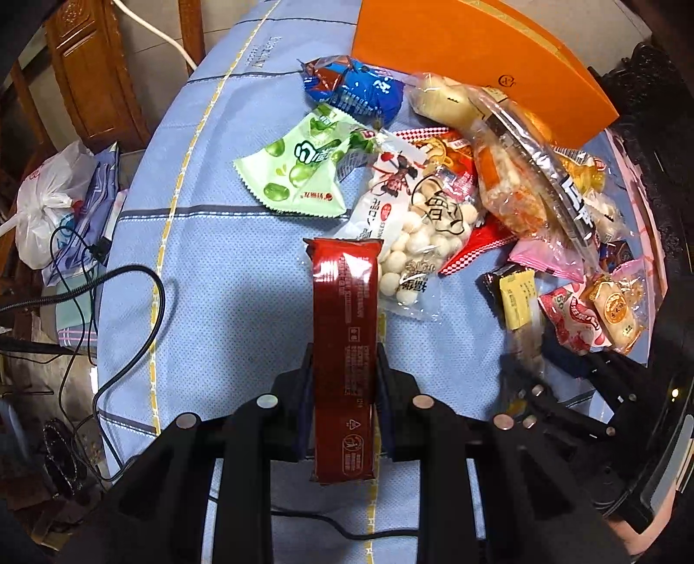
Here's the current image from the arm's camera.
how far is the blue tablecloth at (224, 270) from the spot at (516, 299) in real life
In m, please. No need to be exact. 0.21
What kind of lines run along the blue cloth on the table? Yellow and dark stripes run along the blue cloth.
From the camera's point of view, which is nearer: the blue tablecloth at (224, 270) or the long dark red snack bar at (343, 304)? long dark red snack bar
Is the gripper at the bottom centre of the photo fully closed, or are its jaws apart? Its jaws are apart, with an object between them.
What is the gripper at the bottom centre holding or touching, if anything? It is gripping a long, dark red packaged item.
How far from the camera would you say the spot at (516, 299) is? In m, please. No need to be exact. 0.17
